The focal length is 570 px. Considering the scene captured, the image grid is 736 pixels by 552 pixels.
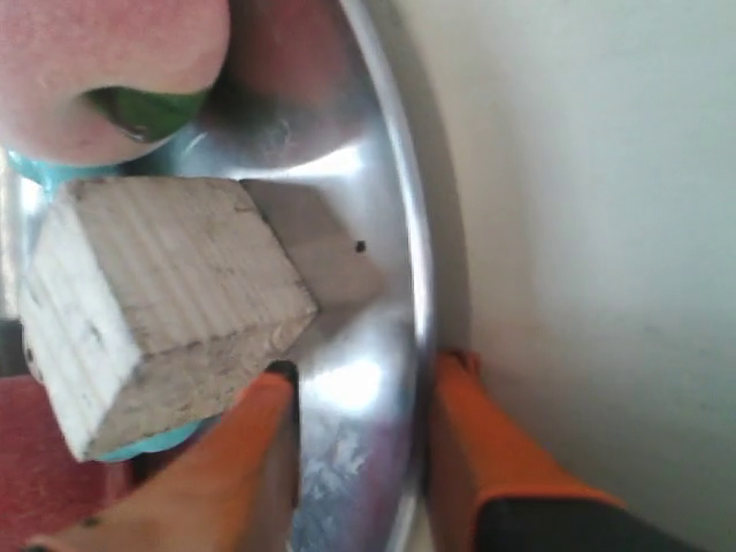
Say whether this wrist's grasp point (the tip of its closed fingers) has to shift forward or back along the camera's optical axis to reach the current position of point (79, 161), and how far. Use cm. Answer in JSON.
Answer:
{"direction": "forward", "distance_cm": 2.6}

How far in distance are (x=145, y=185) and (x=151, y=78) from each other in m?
0.02

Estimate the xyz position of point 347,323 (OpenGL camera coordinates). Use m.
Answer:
(-0.004, -0.016, -0.126)

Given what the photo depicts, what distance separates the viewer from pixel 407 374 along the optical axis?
4.52 inches

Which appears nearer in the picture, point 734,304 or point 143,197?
point 734,304

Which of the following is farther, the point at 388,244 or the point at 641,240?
the point at 388,244

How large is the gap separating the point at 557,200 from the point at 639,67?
0.081 ft

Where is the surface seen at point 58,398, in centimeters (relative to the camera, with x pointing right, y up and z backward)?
(-7.2, -3.4, -13.4)

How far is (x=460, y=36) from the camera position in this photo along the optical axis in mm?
110

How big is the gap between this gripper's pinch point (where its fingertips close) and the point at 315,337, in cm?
2.1

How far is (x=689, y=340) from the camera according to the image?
3.54 inches

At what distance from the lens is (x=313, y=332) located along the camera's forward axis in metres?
0.13

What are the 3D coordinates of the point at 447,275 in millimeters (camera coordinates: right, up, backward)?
(17, -5, -118)

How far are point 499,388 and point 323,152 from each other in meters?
0.06

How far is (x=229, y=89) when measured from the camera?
0.15 m

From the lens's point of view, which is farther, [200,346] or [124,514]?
[200,346]

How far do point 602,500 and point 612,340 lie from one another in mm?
35

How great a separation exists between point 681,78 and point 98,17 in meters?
0.11

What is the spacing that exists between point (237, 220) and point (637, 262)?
88 mm

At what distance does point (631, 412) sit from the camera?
3.82 inches

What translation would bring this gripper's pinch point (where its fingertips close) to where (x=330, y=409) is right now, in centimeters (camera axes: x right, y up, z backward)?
(-0.8, -0.5, -1.1)

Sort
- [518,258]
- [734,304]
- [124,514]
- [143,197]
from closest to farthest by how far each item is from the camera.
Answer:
[124,514], [734,304], [518,258], [143,197]

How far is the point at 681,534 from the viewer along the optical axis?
0.307 feet

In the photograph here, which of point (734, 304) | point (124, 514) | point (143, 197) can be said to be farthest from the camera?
point (143, 197)

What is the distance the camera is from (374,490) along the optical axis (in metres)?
0.12

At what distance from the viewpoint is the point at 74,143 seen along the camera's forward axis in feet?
0.46

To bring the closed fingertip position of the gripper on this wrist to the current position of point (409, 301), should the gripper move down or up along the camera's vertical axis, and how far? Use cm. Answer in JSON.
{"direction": "up", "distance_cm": 2.2}
